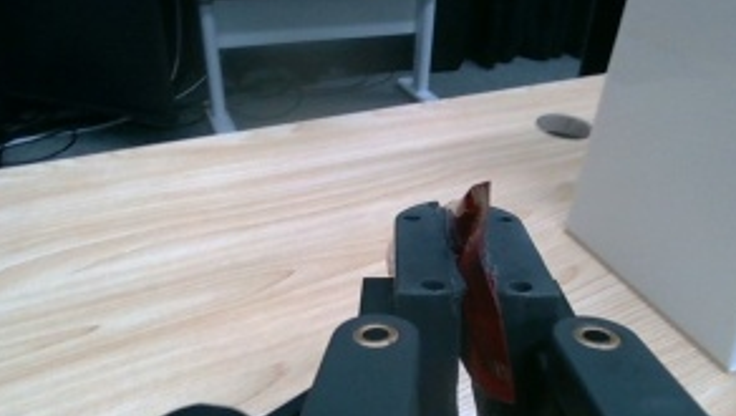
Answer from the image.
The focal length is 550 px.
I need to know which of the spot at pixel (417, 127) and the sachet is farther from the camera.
the spot at pixel (417, 127)
